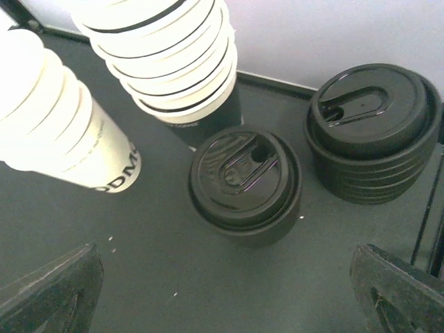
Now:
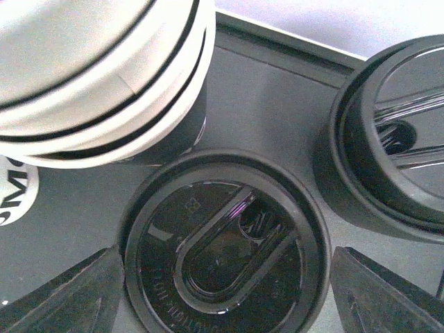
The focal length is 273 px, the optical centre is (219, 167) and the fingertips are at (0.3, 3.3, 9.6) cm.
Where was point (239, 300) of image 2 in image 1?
[248, 186]
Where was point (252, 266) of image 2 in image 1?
[256, 173]
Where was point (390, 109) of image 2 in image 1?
[329, 102]
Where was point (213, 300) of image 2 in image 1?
[235, 187]
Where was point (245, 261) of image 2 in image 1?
[253, 171]
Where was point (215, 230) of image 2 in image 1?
[238, 156]
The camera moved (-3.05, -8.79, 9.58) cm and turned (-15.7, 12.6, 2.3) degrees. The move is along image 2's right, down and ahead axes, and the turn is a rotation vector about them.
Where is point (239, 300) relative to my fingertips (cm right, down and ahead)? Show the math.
Same point in image 1: (248, 186)
Lens distortion: small
Without the rotation = (248, 186) rotated by (15.7, -12.6, -2.3) degrees = (187, 110)
Shift in y = 110 - 300 = -190 px
Pixels from centre = 110 - 167 = -57 px
Depth = (focal length * move down - pixels from centre * move ahead) / shift = (273 * (-8.79) - (-57) * 9.58) / (-190) = (-2399.67 - (-546.06)) / (-190) = -1853.61 / (-190) = 9.8 cm
Right of the camera = (x - centre x) * depth / focal length = (239 - 219) * 9.8 / 273 = 0.7 cm
Down from the camera = (y - centre y) * depth / focal length = (300 - 167) * 9.8 / 273 = 4.8 cm
From the fingertips = (right, down, depth) - fingertips = (0.7, 4.8, 9.8) - (0.3, 3.3, 9.6) = (0.4, 1.5, 0.2) cm
Between the fingers? maybe
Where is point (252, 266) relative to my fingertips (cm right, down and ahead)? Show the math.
Same point in image 1: (256, 173)
Lens distortion: small
Without the rotation = (256, 173) rotated by (15.7, -12.6, -2.3) degrees = (194, 96)
Shift in y = 96 - 266 = -170 px
Pixels from centre = 96 - 167 = -71 px
Depth = (focal length * move down - pixels from centre * move ahead) / shift = (273 * (-8.79) - (-71) * 9.58) / (-170) = (-2399.67 - (-680.18)) / (-170) = -1719.49 / (-170) = 10.1 cm
Right of the camera = (x - centre x) * depth / focal length = (252 - 219) * 10.1 / 273 = 1.2 cm
Down from the camera = (y - centre y) * depth / focal length = (266 - 167) * 10.1 / 273 = 3.7 cm
From the fingertips = (right, down, depth) - fingertips = (1.2, 3.7, 10.1) - (0.3, 3.3, 9.6) = (0.9, 0.4, 0.5) cm
Between the fingers? yes
